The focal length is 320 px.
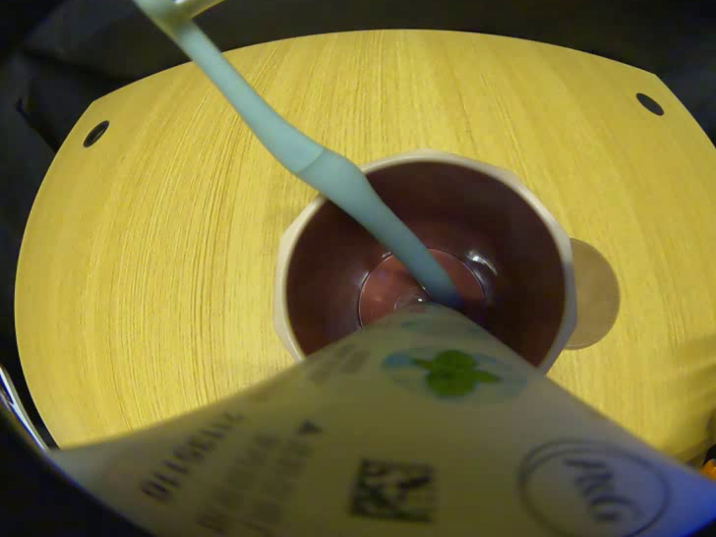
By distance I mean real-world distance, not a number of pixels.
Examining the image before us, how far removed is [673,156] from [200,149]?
2.045 ft

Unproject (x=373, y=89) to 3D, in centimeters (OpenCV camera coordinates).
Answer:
(0.6, -22.4, 30.0)

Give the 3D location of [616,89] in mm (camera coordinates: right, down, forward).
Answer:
(360, -306, 270)

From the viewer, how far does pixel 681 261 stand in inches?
8.57

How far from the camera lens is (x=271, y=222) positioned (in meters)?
0.286

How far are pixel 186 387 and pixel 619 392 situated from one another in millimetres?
437

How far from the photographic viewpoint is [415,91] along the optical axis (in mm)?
296

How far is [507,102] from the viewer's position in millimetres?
289

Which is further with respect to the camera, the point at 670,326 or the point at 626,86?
the point at 626,86

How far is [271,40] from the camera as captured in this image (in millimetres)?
346

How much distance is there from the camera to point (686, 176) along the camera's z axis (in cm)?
23.0

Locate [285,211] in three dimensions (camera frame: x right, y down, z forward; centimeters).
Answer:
(-6.9, -5.8, 28.5)

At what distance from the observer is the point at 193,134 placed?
1.083 ft

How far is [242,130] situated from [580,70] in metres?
0.477

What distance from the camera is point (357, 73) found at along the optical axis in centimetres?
31.0

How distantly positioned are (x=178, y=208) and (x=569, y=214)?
1.354 ft

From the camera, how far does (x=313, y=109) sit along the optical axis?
306 millimetres

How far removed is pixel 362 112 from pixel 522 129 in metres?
0.177

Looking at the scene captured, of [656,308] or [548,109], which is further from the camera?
[548,109]

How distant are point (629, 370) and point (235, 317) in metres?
0.390

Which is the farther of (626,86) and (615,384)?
(626,86)
